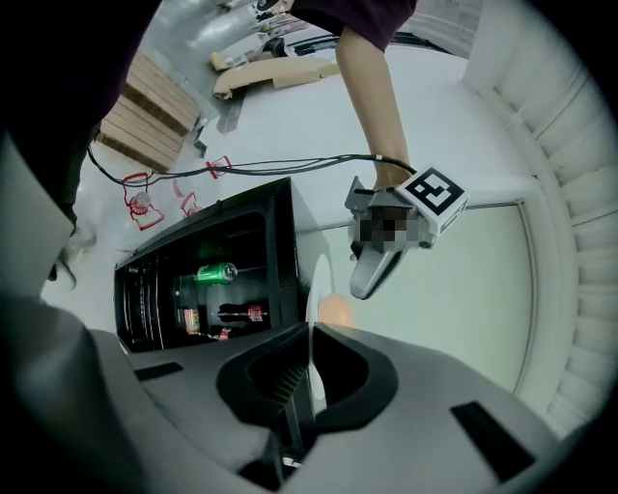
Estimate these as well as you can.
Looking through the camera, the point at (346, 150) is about 0.698 m away.
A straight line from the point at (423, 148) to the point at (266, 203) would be 0.922 m long.
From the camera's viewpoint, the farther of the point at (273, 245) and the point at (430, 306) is the point at (430, 306).
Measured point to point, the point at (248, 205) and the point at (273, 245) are 0.067 m apart.
